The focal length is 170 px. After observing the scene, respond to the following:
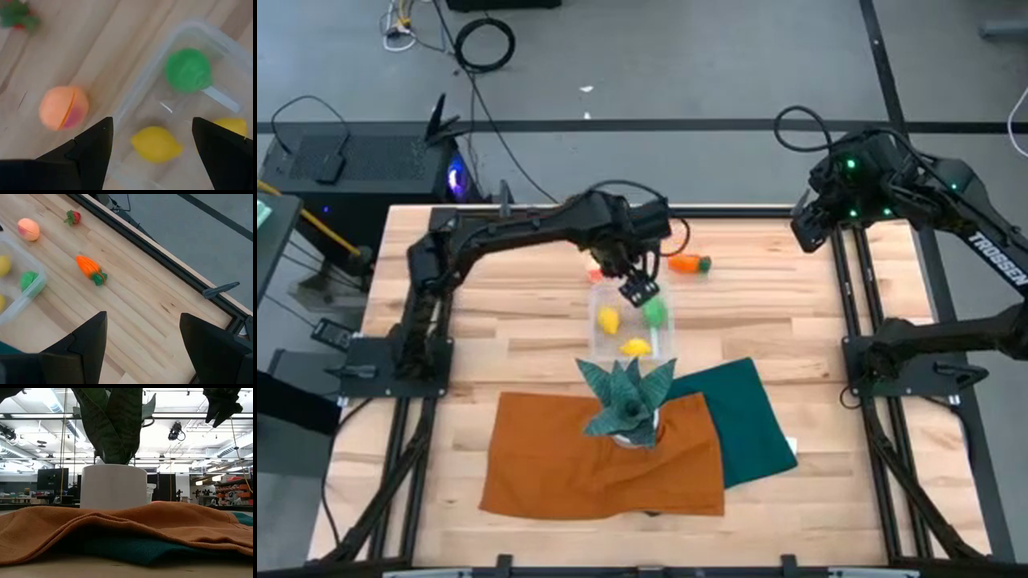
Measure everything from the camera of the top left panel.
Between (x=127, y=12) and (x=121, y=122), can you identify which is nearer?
(x=127, y=12)

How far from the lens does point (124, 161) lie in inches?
9.44

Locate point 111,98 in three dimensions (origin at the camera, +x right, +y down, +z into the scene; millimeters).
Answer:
(-18, 4, 225)

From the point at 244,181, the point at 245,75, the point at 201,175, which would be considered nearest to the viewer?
the point at 244,181

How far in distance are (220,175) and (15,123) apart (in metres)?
0.250

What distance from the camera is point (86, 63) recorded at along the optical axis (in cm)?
21.9

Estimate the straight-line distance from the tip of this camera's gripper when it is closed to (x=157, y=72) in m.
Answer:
0.122

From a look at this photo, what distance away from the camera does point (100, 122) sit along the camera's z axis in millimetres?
98

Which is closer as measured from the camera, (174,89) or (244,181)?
(244,181)

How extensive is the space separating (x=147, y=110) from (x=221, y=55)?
0.389 ft

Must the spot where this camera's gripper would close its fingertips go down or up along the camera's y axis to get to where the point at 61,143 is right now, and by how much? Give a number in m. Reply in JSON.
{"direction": "down", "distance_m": 0.046}

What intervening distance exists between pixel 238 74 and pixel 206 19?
0.082 meters

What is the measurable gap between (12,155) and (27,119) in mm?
58

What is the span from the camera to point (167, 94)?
0.727 feet

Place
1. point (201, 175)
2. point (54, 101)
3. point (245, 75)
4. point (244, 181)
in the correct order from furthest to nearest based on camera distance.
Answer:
point (201, 175)
point (245, 75)
point (54, 101)
point (244, 181)

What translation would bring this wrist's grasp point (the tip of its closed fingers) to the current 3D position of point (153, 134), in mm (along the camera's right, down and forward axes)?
(14, 27, 91)

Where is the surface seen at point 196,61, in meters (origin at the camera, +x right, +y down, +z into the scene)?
(0.071, -0.034, 0.168)

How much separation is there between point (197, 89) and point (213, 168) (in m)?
0.111

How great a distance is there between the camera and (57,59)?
22.0 centimetres

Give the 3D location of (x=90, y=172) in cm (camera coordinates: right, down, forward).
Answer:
(-1.5, 3.2, 7.0)

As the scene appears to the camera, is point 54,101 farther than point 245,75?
No

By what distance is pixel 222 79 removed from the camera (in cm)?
21.5

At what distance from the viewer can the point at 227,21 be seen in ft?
0.667

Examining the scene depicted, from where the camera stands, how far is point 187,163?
237 mm

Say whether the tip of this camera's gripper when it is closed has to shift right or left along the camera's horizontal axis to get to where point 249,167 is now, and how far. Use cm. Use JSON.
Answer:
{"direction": "right", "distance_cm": 2.6}

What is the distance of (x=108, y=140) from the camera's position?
0.307 feet

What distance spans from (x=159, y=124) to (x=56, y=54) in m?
0.160
